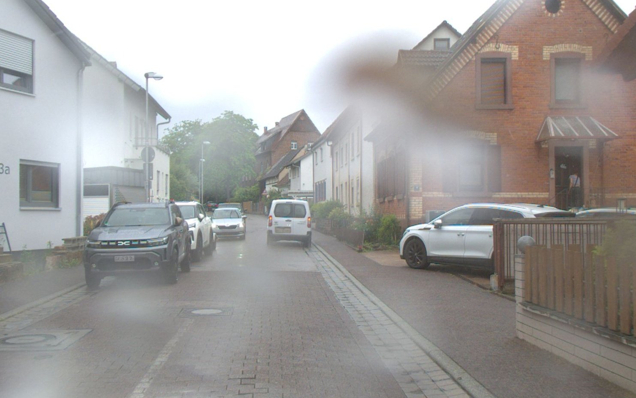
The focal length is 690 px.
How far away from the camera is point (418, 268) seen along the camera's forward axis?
16882 mm

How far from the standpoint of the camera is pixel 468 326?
885 centimetres

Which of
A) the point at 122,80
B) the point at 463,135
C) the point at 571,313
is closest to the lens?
the point at 571,313

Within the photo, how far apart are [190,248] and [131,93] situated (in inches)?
877

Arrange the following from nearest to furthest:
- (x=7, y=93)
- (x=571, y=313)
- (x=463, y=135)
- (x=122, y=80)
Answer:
(x=571, y=313) < (x=7, y=93) < (x=463, y=135) < (x=122, y=80)

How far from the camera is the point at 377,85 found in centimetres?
3681

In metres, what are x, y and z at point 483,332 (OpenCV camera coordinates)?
(1.99, 1.53, 8.44)

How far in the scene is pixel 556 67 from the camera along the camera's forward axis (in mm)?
24212

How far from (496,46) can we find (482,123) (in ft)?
8.64

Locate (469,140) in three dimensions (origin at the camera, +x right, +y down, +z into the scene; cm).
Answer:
(524, -193, 2422)

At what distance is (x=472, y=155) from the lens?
24.6 metres

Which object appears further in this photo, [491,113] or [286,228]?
[286,228]

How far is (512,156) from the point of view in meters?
24.3

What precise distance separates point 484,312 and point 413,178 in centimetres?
1383

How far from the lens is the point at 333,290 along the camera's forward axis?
1332 cm

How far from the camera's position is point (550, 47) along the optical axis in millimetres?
24502

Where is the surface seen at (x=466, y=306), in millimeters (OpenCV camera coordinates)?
(2298, 1586, 10823)

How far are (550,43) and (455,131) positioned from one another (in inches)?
176

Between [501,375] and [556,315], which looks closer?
[501,375]

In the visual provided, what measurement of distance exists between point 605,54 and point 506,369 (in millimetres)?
4544

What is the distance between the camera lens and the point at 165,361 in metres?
7.12

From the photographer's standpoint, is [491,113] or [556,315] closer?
[556,315]

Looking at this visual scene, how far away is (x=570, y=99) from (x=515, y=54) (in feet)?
8.24
